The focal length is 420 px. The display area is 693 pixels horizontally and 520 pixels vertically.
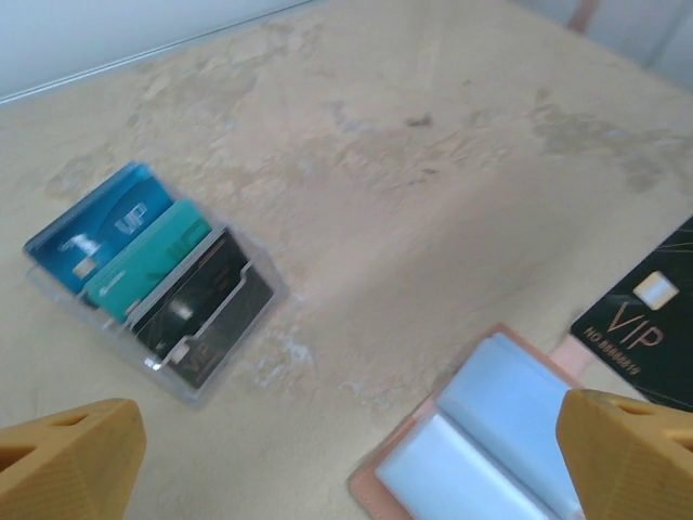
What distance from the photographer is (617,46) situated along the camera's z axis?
0.60 m

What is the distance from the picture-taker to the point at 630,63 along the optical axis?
0.54 metres

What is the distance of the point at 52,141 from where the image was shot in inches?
15.97

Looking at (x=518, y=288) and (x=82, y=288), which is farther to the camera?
(x=518, y=288)

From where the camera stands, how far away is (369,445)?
263 millimetres

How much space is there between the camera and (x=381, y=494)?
0.810 ft

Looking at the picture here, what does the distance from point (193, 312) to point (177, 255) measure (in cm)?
4.2

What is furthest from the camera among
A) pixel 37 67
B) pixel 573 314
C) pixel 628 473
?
pixel 37 67

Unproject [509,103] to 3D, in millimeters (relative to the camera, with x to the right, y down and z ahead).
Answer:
(190, -175, 477)

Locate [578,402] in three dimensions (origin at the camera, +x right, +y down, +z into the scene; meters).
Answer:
(0.049, 0.030, 0.086)

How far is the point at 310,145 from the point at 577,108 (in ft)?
1.02

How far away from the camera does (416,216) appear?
373 millimetres

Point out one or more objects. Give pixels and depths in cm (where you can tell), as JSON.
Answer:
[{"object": "clear stand", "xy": [217, 363]}, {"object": "black credit card marked VIP", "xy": [644, 314]}, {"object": "blue credit card", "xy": [103, 222], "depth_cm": 26.9}]

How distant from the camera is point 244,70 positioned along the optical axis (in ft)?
1.60

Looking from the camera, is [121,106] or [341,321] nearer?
[341,321]

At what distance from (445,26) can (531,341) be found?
458 mm

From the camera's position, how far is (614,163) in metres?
0.43

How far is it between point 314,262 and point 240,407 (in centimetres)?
12.3
